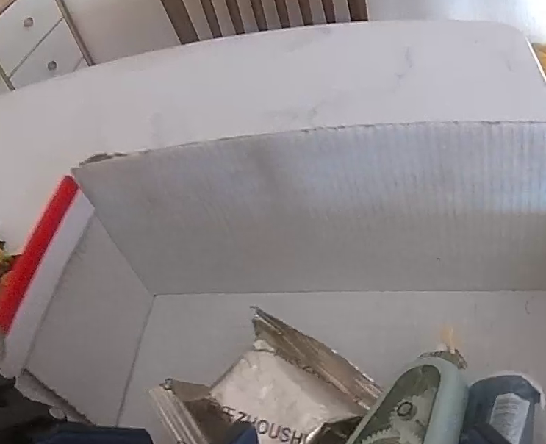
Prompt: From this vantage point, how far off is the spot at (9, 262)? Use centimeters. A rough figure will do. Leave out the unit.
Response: 38

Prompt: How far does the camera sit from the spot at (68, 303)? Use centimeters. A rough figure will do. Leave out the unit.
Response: 26

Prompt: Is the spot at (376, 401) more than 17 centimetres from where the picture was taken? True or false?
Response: True.

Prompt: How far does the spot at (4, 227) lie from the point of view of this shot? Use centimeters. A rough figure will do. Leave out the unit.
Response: 47

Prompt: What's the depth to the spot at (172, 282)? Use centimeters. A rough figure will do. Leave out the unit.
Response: 33

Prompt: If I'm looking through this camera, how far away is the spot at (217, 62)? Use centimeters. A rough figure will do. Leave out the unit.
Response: 54

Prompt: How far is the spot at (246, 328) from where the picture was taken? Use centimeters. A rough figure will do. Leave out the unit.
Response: 30

